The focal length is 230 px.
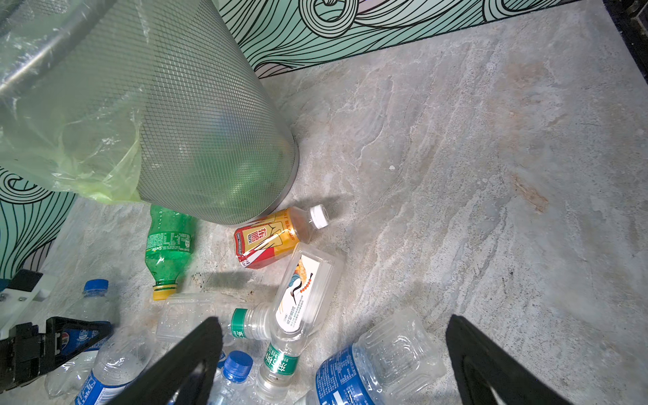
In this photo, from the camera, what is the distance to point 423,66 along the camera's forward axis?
0.402 metres

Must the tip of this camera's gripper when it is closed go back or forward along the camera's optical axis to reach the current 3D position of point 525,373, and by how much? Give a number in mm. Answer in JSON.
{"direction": "back", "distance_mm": 35}

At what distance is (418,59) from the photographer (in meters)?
0.410

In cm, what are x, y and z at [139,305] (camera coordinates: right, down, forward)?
(-34.3, 17.6, 40.1)

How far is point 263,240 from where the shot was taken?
30.4 cm

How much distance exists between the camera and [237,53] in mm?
256

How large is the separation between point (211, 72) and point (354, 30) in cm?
35.1

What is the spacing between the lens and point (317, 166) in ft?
1.289

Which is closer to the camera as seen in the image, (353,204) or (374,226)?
(374,226)

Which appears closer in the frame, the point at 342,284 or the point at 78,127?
the point at 78,127

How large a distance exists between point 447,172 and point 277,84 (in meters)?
0.397

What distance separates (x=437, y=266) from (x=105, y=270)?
61.8 centimetres

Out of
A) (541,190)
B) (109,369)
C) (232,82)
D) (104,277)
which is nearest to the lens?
(232,82)

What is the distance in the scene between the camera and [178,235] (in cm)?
37.8

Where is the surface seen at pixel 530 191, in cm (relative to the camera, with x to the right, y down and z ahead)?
(24.3, -0.9, 28.1)

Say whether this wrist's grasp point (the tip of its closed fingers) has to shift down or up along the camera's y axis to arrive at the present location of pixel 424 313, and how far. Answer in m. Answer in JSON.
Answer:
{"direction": "down", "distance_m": 0.076}

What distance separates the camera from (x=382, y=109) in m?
0.394

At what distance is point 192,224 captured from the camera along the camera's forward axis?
16.48 inches

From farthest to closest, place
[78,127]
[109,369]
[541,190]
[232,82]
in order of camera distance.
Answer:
[109,369], [541,190], [232,82], [78,127]

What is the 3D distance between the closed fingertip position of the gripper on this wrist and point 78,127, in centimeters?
21.2

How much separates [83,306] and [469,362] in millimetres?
656

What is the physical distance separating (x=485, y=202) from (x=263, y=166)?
299 millimetres

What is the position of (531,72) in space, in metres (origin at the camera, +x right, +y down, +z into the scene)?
(0.292, -0.176, 0.336)

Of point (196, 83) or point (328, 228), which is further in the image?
point (328, 228)

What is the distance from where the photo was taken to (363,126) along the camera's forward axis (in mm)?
394

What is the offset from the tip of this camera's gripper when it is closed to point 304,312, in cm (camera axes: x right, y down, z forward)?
(-3.0, 6.7, 15.9)

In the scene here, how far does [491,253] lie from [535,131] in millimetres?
172
